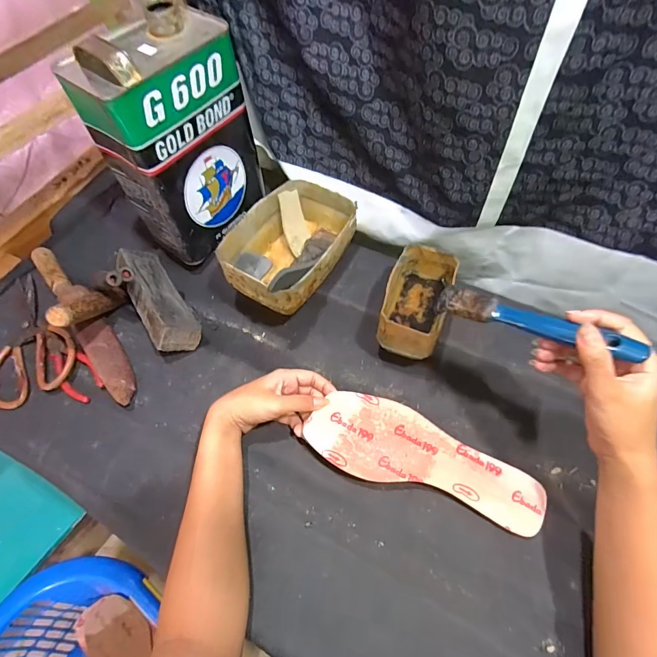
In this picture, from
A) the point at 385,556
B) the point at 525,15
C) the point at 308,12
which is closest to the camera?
the point at 385,556

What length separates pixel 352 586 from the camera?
356 mm

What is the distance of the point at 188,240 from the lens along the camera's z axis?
1.757 feet

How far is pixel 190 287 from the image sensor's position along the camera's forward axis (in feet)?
1.906

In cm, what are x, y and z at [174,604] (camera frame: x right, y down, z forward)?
(-12.5, 22.5, 30.6)

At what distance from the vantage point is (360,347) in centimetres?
52.3

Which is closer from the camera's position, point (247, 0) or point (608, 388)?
point (608, 388)

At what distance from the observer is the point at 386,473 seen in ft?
1.281

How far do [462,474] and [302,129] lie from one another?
0.605 metres

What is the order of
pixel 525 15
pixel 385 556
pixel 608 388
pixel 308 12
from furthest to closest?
pixel 308 12 → pixel 525 15 → pixel 385 556 → pixel 608 388

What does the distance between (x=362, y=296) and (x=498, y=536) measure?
0.313 m

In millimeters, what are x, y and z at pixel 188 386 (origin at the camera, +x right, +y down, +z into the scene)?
(-172, 73, 474)

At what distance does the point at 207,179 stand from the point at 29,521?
70.0 cm

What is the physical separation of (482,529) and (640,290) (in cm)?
51.0

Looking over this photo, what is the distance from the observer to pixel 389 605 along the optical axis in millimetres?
347

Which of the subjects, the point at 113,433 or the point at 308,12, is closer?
the point at 113,433

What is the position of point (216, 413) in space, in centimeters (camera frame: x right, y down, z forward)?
(-11.2, 8.6, 38.8)

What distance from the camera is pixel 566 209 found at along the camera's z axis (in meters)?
0.601

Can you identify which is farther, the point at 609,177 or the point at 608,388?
the point at 609,177

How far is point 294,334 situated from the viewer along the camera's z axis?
54.8 centimetres

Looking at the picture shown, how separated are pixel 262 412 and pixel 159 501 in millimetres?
150

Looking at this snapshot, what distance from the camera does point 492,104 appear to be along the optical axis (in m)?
0.496

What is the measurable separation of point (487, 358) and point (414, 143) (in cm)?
33.9
